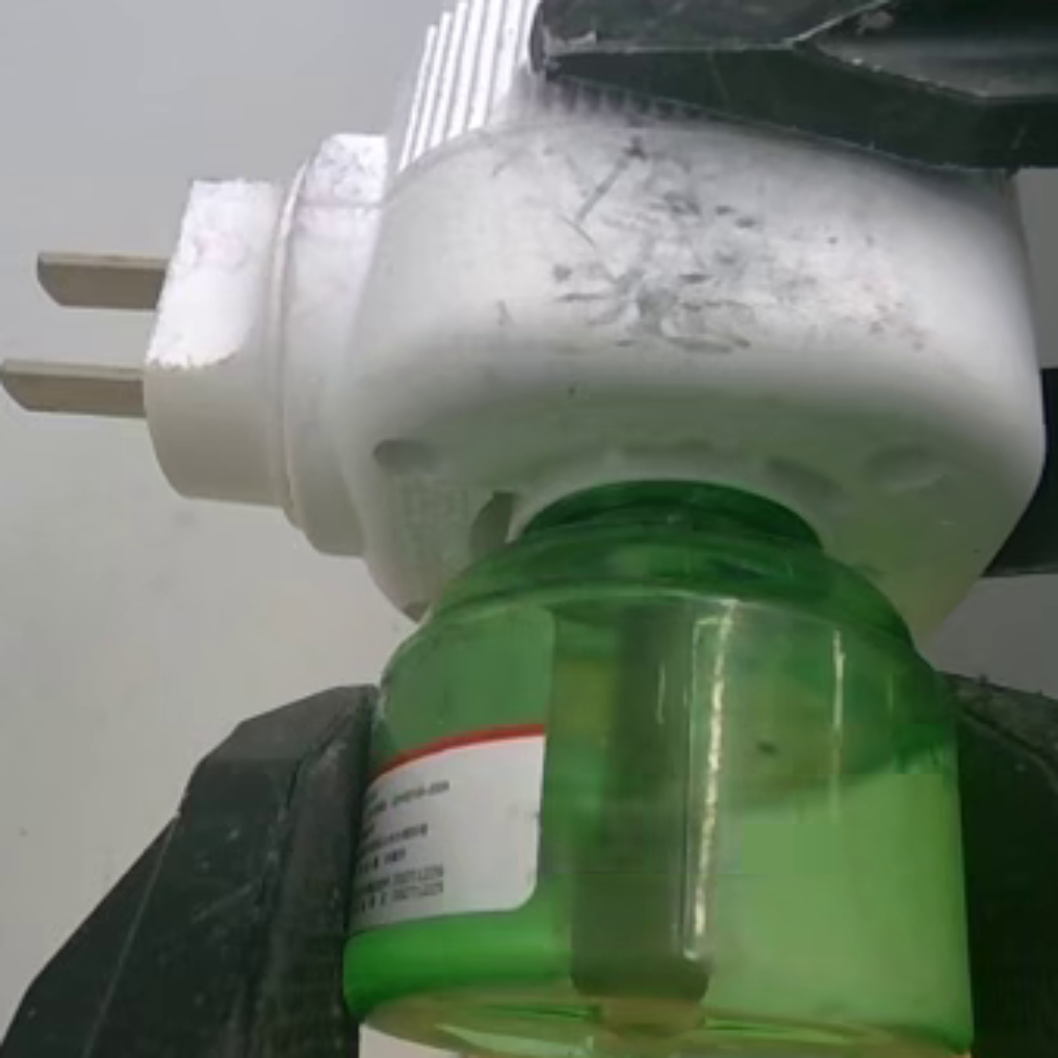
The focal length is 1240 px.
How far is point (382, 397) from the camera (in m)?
0.079
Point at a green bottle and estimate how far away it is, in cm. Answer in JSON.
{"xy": [653, 825], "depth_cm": 6.9}
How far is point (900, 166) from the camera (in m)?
0.084
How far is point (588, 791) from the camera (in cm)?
7.1
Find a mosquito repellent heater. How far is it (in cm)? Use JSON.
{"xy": [641, 294], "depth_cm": 7.3}
